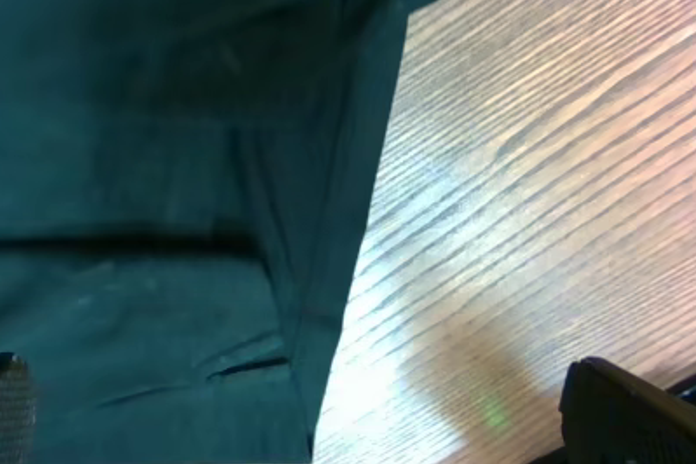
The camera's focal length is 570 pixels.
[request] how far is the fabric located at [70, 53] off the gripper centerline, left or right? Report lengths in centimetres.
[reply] Left: 8.2 centimetres.
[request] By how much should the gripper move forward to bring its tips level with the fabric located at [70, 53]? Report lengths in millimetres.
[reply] 132 millimetres.
